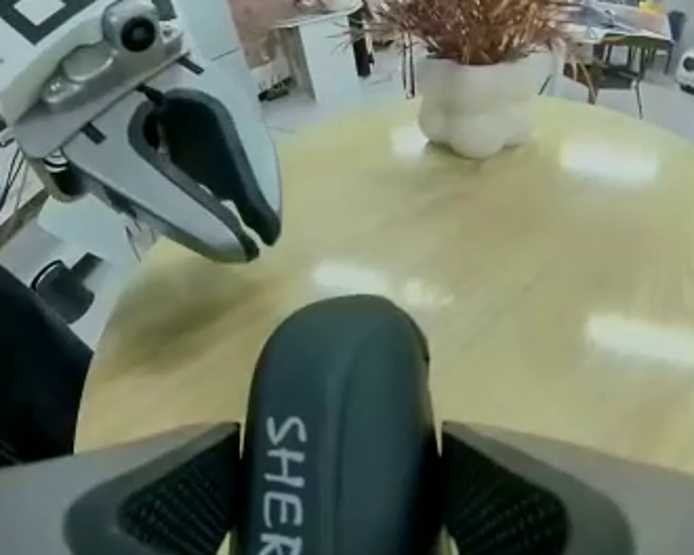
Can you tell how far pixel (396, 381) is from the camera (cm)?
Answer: Approximately 10.7 cm.
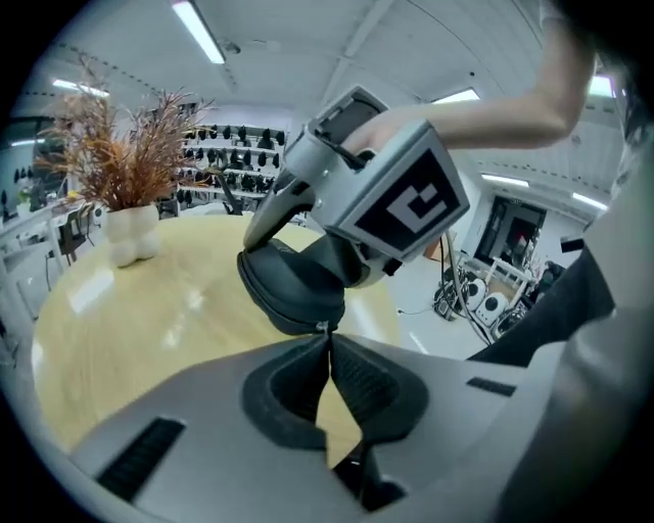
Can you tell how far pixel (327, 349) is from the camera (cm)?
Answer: Approximately 8.5 cm.
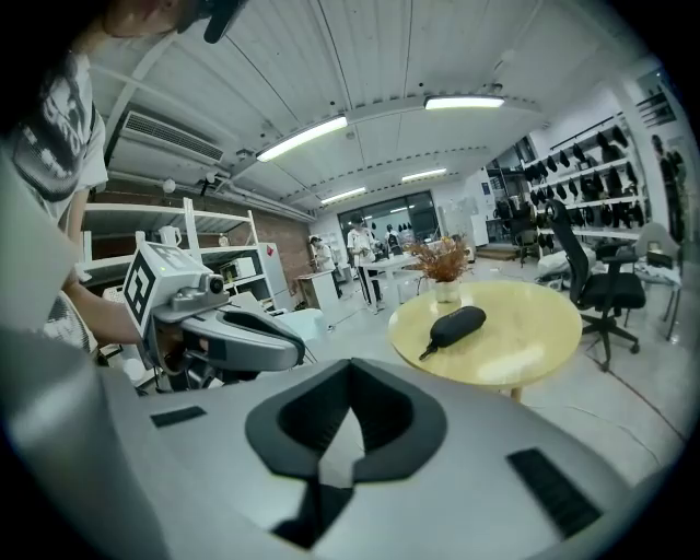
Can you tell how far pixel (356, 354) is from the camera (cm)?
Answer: Approximately 160.4 cm.
